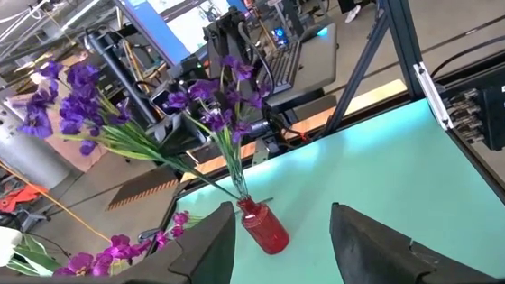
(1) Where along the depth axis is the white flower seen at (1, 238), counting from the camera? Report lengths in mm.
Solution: 397 mm
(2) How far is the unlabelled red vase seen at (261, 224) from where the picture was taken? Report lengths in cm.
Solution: 52.1 cm
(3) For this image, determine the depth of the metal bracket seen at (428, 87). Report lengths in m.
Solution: 0.594 m
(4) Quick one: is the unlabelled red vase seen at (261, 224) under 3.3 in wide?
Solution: Yep
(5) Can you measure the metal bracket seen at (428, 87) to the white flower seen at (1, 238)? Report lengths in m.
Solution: 0.776 m
